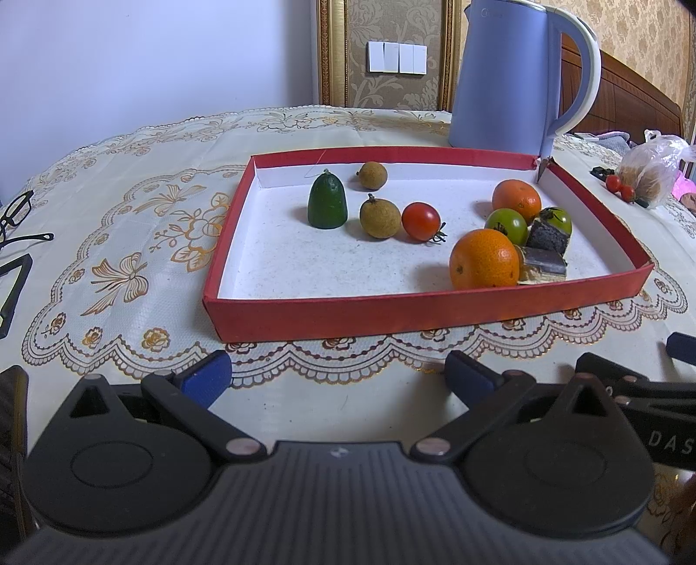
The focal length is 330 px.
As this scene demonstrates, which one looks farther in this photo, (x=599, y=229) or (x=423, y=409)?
(x=599, y=229)

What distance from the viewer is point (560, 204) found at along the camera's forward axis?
0.275m

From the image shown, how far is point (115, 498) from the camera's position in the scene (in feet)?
0.119

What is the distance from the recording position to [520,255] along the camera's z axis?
0.164 m

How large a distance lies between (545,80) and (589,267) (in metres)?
0.244

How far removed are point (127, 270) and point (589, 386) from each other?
27.2 cm

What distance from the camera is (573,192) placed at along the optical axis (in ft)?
0.849

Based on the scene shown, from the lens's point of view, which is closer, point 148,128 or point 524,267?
point 524,267

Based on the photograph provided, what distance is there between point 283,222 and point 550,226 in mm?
199

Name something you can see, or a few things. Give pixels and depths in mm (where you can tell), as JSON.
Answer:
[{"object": "red cherry tomato", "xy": [421, 221], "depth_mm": 215}, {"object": "blue kettle", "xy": [518, 74], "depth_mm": 283}, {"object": "shallow red box", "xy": [392, 311], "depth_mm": 152}, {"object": "clear plastic bag", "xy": [650, 172]}]

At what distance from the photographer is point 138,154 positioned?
1.385 ft

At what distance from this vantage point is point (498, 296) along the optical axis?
5.94 inches

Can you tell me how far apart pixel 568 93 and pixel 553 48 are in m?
0.870

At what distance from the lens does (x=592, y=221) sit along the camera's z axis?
0.767 feet

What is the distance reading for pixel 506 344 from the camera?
0.161 m

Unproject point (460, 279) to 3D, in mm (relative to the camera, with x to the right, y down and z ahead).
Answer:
(67, 2, 171)

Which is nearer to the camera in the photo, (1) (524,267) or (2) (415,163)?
(1) (524,267)

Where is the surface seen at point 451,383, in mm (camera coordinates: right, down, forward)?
(50, 48, 130)
